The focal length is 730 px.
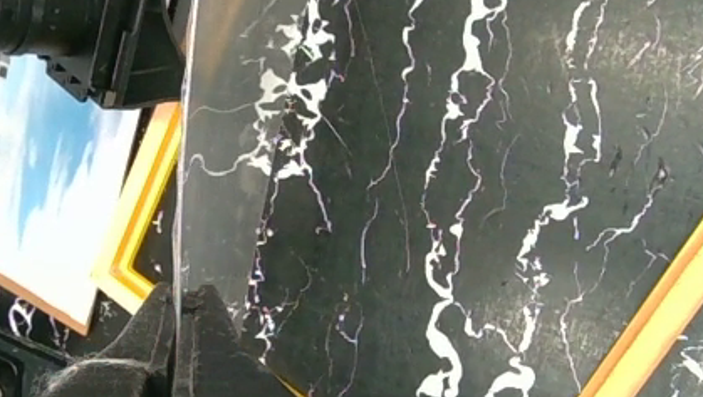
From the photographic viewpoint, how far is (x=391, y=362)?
462 millimetres

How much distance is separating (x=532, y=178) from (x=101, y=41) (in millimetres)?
251

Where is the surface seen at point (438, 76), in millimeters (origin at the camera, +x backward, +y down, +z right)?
(-441, -71, 48)

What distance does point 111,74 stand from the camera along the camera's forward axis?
40.7 cm

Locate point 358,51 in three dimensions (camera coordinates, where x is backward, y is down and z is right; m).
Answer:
(-0.457, -0.090, 0.002)

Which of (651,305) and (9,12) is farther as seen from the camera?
(651,305)

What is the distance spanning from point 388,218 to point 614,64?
0.148 meters

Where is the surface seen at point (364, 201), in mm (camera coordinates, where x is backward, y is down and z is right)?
(-462, 2, 6)

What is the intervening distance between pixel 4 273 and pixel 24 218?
0.056 metres

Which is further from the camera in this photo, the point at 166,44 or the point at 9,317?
the point at 9,317

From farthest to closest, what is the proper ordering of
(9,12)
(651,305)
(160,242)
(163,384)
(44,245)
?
(44,245) > (160,242) > (651,305) > (9,12) > (163,384)

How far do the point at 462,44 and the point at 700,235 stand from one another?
0.158 m

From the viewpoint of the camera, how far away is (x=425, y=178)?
0.447 meters

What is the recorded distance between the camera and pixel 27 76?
1.807 feet

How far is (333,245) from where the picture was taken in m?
0.471

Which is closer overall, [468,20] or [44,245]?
[468,20]

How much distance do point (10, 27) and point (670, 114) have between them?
13.38 inches

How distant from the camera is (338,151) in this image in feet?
1.528

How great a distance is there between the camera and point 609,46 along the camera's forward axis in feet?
1.340

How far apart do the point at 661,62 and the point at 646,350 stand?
14.9cm

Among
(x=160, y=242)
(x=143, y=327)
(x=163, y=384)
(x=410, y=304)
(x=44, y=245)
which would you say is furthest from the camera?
(x=44, y=245)

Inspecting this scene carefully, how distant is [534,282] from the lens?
42.9 cm

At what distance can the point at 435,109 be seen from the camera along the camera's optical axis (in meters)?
0.443
